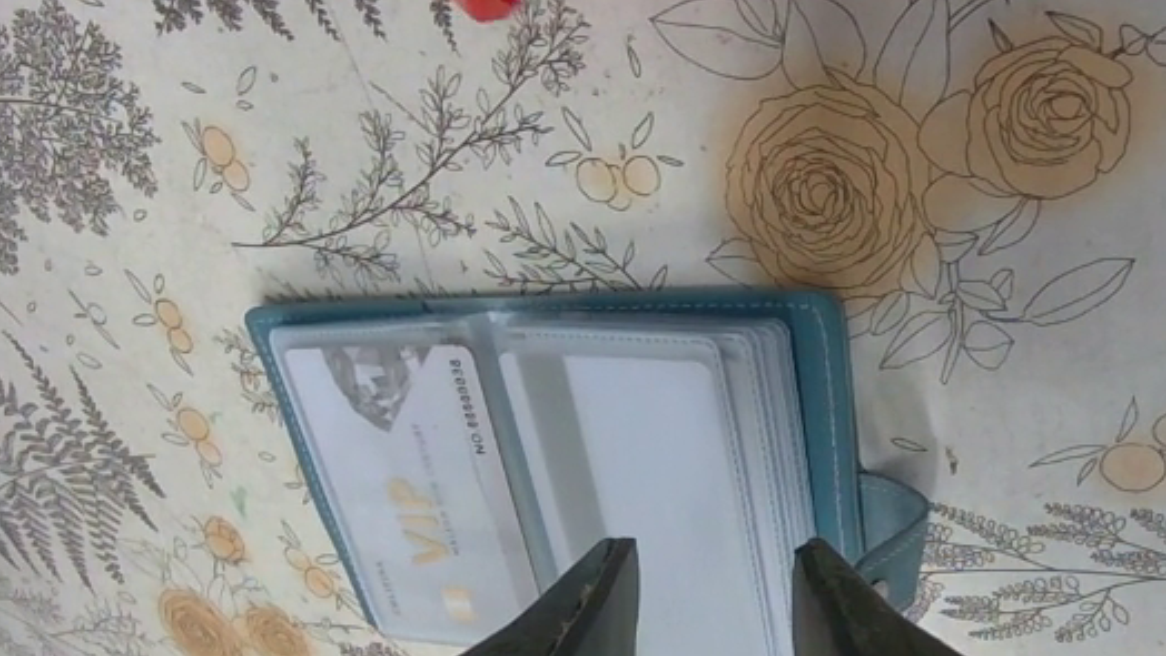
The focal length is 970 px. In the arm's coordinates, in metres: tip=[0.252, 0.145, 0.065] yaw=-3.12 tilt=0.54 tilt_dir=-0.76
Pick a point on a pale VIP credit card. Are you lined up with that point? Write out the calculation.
Pale VIP credit card: pixel (421, 485)
Where the gripper would land: (822, 407)
Gap right in the image ≈ -0.101 m
Gap up in the image ≈ -0.039 m
Image right, in the arm's axes = (cos(yaw), sin(yaw)) = (cos(-3.12), sin(-3.12)) = (-1.000, -0.022)
Image up, in the arm's axes = (-sin(yaw), cos(yaw)) = (0.022, -1.000)
Move = gap right × image right + gap up × image up = -0.101 × (-1.000, -0.022) + (-0.039) × (0.022, -1.000) = (0.100, 0.041) m
Goal = tip + move = (0.252, 0.145) + (0.100, 0.041) = (0.352, 0.186) m
Length of the move = √(0.100² + 0.041²) = 0.108 m
Lined up (within 0.02 m)? 0.108 ≥ 0.02, so no
